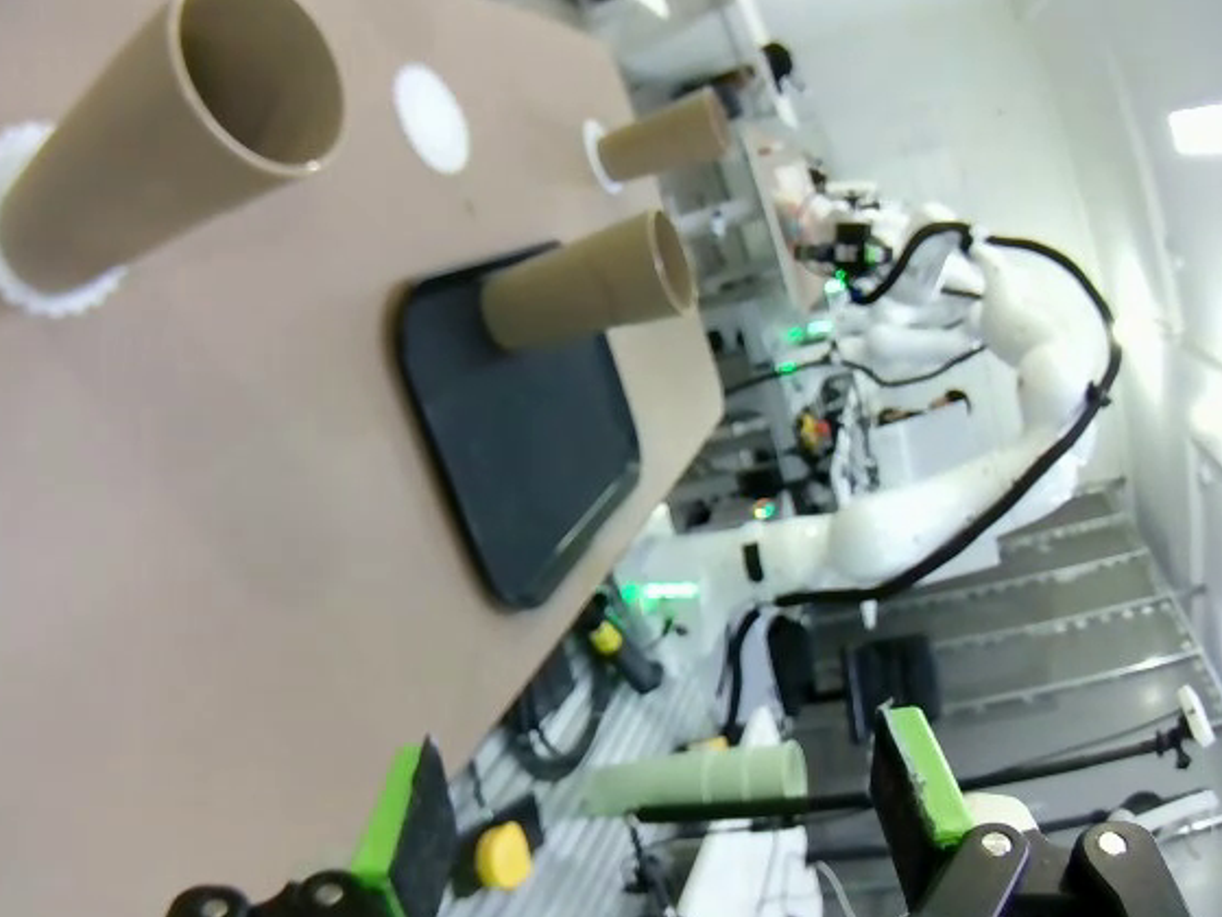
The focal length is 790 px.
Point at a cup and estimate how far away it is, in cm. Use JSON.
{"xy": [627, 276], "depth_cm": 56.3}
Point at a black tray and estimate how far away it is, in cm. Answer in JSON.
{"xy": [531, 429], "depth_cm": 66.1}
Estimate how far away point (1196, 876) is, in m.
2.285
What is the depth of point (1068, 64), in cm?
361.3
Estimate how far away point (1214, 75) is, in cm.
227.7
